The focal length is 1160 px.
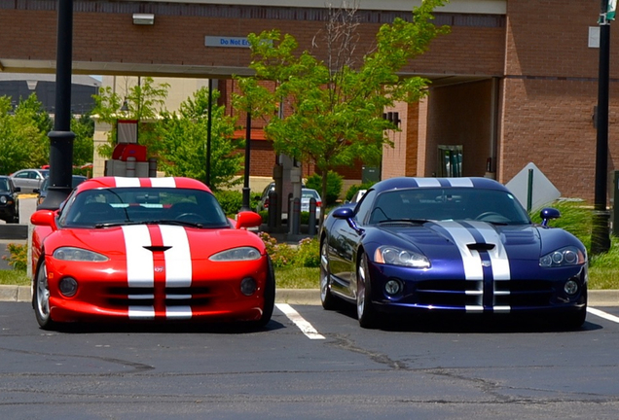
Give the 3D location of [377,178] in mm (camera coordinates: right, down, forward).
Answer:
(3475, -1625, 59688)

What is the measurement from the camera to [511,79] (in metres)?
28.8

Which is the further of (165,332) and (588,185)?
(588,185)

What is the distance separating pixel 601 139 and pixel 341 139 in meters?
8.58

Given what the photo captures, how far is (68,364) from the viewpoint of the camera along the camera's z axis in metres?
8.00

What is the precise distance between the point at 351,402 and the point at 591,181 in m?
23.6

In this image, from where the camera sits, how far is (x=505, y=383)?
24.1 feet

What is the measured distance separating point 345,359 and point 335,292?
128 inches

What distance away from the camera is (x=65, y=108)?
46.7 feet

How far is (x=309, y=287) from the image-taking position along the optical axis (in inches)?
525

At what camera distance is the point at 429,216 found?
36.8ft

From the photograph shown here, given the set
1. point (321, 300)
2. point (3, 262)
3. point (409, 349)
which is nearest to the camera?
point (409, 349)

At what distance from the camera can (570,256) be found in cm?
1017

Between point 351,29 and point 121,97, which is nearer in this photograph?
point 351,29

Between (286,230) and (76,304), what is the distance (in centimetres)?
2098

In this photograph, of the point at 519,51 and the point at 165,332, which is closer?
the point at 165,332

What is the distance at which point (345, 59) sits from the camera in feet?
88.8

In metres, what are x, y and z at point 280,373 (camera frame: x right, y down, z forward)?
(-0.19, 1.08, 7.68)

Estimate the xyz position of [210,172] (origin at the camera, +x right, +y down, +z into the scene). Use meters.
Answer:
(-3.76, -1.43, 44.22)

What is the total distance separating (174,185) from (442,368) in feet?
13.5

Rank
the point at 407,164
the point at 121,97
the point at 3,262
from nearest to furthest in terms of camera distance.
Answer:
the point at 3,262 → the point at 407,164 → the point at 121,97

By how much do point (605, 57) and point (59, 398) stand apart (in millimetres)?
11826

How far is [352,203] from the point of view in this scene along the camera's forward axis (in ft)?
46.0
